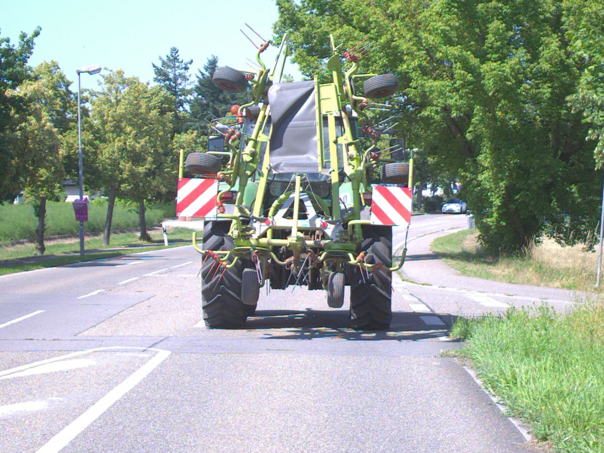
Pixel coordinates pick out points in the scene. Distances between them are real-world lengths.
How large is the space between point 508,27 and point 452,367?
2683cm

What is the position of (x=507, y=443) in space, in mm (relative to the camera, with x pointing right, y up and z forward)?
(1320, -1389, 9734)

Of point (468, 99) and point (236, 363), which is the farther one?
point (468, 99)

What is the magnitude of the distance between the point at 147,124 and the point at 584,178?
34179 millimetres

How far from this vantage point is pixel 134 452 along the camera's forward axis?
9355mm

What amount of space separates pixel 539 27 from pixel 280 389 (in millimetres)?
32672

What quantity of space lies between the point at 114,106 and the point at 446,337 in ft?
195

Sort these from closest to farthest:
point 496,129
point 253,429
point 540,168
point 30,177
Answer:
point 253,429 < point 496,129 < point 540,168 < point 30,177

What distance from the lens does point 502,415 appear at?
1105cm

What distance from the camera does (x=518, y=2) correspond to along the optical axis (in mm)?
41315

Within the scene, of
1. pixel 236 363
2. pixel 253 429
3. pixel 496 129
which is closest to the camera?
pixel 253 429

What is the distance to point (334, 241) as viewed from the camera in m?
18.3

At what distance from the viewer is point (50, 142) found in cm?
5639

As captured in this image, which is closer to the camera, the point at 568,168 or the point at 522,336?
the point at 522,336

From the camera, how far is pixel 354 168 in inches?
651

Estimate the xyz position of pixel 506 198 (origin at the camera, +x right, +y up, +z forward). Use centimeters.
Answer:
(608, 84, 4492)

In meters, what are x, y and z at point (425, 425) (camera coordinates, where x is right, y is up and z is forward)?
(0.86, -1.38, 10.53)

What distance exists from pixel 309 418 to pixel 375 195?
686cm

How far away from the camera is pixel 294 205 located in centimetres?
1717

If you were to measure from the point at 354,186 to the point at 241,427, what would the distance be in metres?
8.12

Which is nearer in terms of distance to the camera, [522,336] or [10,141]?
[522,336]

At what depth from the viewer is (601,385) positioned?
36.5 feet

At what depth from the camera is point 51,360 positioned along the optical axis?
14.9m
